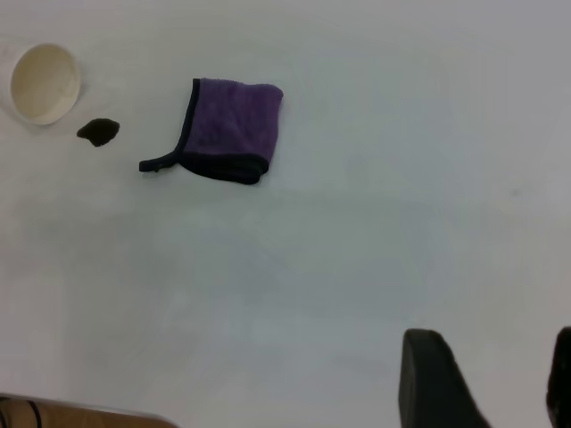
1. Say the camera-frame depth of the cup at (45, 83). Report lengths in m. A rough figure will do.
0.62m
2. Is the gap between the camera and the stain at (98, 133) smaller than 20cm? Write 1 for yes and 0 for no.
0
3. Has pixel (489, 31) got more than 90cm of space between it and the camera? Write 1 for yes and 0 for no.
0
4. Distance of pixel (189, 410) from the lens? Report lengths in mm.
448mm
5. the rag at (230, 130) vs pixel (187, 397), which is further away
the rag at (230, 130)
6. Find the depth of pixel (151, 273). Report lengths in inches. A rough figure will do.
20in
